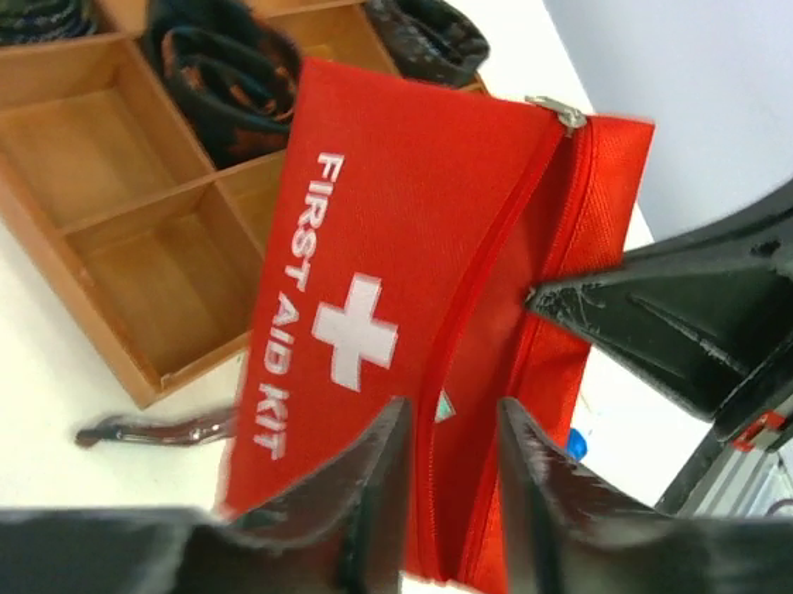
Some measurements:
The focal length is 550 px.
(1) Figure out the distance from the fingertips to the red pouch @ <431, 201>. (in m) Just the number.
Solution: 0.077
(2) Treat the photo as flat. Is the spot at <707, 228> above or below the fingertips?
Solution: above
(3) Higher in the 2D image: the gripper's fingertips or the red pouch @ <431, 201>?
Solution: the red pouch @ <431, 201>
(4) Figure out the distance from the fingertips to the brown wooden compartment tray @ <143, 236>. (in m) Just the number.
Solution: 0.253
